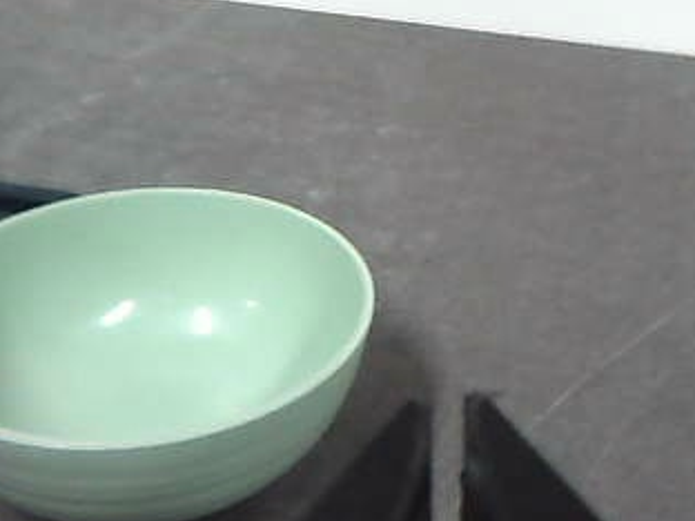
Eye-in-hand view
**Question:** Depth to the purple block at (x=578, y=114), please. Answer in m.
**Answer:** not in frame

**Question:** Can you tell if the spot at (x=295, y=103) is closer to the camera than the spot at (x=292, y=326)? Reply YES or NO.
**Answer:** NO

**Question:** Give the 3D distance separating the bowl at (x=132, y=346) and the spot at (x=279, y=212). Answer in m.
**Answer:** 0.071 m

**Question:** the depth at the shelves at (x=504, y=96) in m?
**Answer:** no shelves visible

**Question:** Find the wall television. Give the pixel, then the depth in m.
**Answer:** no wall television in view

